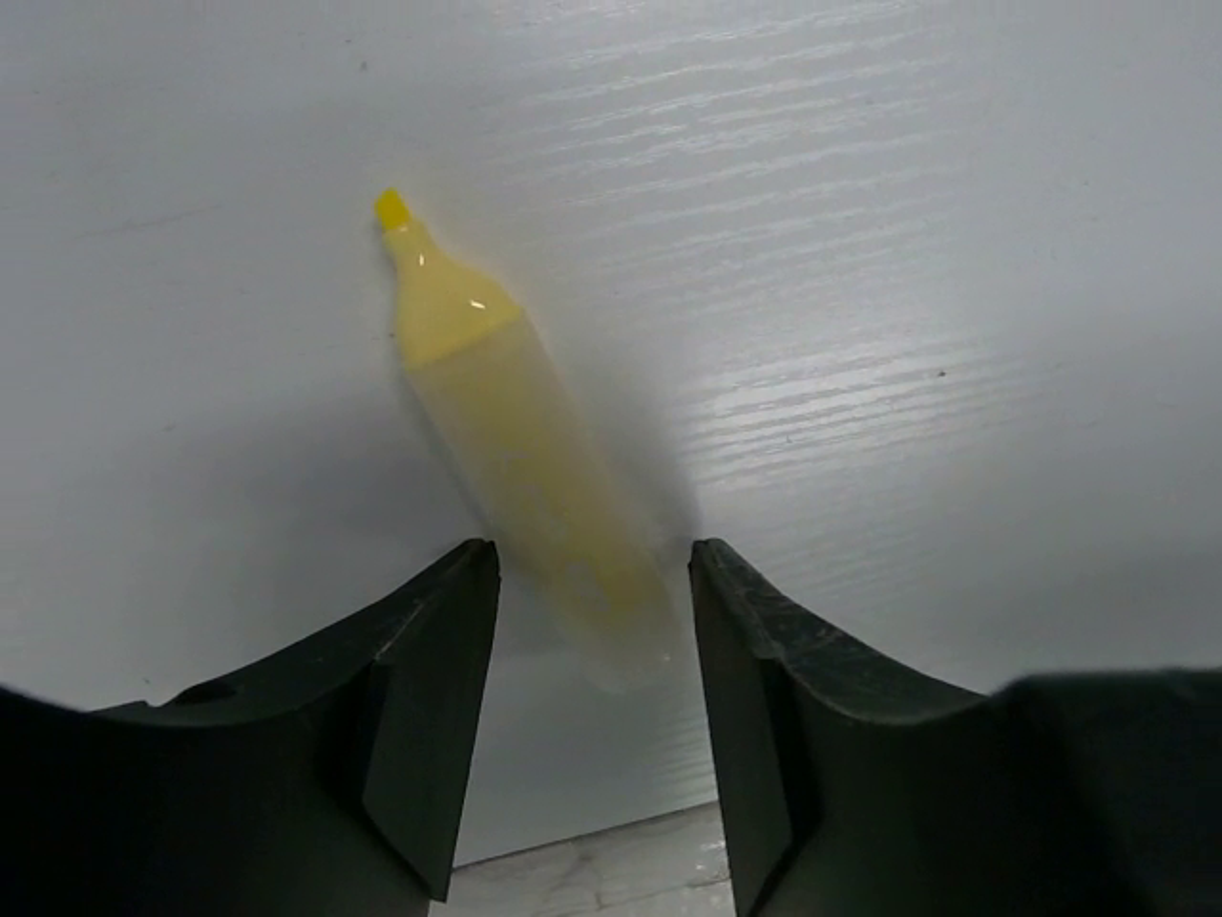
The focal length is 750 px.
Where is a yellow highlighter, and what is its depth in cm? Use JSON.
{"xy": [478, 363], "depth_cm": 13.4}
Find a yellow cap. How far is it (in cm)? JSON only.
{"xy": [392, 211], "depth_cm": 12.4}
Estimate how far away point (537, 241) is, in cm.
13.0
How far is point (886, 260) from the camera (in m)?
0.139
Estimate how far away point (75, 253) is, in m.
0.122
